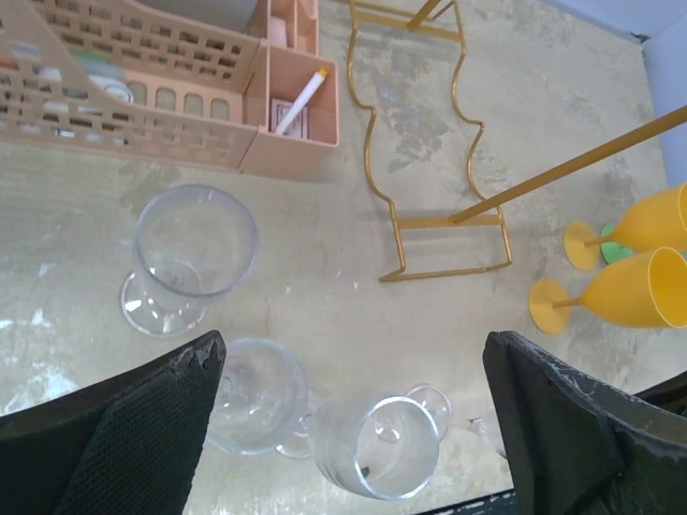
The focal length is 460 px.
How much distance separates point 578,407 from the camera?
3.43 inches

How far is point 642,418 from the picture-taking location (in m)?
0.075

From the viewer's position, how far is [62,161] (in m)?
0.394

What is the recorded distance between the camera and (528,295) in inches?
22.48

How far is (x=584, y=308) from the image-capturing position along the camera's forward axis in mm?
608

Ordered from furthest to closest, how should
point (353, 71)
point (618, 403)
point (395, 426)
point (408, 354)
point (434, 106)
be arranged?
point (434, 106) → point (353, 71) → point (408, 354) → point (395, 426) → point (618, 403)

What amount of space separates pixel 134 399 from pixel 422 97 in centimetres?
53.9

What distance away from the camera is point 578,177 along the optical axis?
662mm

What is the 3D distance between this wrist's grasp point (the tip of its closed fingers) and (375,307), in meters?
0.334

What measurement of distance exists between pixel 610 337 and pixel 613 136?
0.337 m

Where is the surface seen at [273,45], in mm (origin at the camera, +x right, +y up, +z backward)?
(-58, 177, -393)

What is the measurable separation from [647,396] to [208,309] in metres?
0.347

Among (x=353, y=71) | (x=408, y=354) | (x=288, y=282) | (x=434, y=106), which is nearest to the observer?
(x=288, y=282)

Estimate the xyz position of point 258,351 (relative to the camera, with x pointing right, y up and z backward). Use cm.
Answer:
(-4.5, -5.0, -25.1)

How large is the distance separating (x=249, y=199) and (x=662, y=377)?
65.5 centimetres

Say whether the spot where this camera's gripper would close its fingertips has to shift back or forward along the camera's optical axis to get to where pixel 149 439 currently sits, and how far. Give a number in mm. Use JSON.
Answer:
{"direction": "back", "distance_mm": 41}

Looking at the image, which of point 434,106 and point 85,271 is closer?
point 85,271

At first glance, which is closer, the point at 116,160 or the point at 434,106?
the point at 116,160

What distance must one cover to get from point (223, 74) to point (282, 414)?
1.055 feet

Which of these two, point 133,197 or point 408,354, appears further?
point 408,354

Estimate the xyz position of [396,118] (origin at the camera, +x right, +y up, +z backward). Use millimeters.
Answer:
(64, 164, -543)

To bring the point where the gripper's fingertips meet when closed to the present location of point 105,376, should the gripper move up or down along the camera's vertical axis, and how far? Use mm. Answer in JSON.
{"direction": "down", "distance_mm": 66}

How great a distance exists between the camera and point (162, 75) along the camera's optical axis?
1.418 feet

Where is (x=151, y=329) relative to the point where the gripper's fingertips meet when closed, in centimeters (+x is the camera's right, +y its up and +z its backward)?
(-16.3, -3.3, -24.6)

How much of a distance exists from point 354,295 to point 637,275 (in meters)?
0.285

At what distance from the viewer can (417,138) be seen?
548 millimetres

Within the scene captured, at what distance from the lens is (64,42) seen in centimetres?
39.0
